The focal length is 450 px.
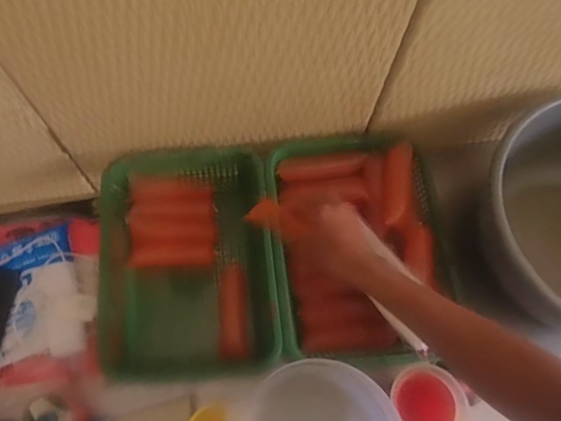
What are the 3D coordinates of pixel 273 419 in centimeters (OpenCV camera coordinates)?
(-1.1, 27.1, 58.4)

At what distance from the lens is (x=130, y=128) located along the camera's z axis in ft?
2.253

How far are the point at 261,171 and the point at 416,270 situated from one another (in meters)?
0.275

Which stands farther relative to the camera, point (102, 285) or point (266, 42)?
point (102, 285)

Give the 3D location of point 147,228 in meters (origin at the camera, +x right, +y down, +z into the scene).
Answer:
(-0.224, 0.030, 0.736)

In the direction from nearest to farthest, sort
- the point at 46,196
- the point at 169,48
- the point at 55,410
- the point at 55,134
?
1. the point at 169,48
2. the point at 55,410
3. the point at 55,134
4. the point at 46,196

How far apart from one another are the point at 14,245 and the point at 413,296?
628mm

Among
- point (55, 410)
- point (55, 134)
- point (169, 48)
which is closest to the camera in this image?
point (169, 48)

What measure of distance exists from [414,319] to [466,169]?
520mm

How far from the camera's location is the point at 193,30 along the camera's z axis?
1.687ft

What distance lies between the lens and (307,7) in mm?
502

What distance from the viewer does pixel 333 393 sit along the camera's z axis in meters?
0.596

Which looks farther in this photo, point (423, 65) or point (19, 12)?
point (423, 65)

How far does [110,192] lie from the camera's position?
721 mm

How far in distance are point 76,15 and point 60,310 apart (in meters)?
0.432

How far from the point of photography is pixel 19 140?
26.75 inches

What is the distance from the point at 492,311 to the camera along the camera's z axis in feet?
2.716

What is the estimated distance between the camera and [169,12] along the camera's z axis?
49.0 cm

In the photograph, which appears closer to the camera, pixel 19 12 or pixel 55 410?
pixel 19 12

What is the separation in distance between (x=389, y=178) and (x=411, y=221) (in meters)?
0.076

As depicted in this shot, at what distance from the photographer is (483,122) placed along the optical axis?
2.610 ft

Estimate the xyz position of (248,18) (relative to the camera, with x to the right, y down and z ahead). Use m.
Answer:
(-0.038, -0.219, 0.511)

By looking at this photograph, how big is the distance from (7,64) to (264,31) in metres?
0.325
